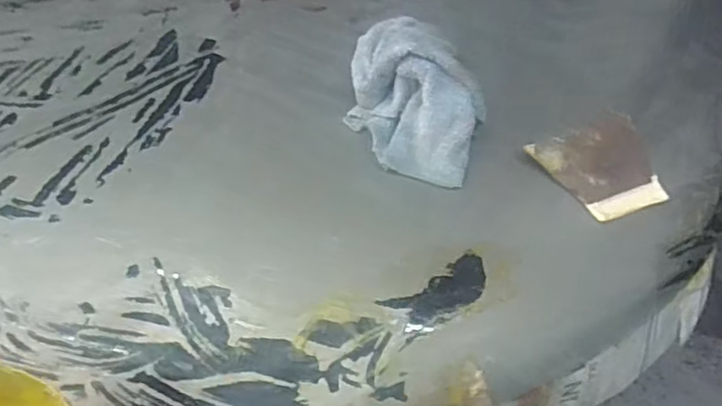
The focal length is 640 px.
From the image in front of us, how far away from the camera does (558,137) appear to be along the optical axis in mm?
669

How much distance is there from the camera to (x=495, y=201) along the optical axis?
608 millimetres

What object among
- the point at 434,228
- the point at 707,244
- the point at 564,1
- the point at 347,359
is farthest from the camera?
the point at 564,1

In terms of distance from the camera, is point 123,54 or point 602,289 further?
point 123,54

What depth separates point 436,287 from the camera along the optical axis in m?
0.551

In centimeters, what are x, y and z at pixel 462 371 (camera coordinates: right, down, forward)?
(7.7, 12.9, 48.8)

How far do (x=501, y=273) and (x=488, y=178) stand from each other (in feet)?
0.333

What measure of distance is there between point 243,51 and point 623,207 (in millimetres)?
449

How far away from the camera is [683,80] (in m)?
0.777

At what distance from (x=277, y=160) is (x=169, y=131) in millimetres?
113

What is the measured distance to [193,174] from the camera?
614 mm

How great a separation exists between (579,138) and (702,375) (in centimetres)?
116.9

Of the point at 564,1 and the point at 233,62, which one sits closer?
the point at 233,62

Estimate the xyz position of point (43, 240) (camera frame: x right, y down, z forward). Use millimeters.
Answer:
(-278, 33, 557)

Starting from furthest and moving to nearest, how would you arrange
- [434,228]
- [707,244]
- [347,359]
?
[707,244] > [434,228] > [347,359]

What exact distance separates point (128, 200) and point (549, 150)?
0.414 m

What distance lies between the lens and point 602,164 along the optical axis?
25.85 inches

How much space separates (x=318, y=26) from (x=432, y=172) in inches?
11.18

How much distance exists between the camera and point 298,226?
23.34 inches

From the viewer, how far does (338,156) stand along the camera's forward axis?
0.635 m

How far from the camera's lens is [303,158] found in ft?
2.088

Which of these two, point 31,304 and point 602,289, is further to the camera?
point 602,289

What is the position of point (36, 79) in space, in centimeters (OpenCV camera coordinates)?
(-35.1, -13.3, 68.9)
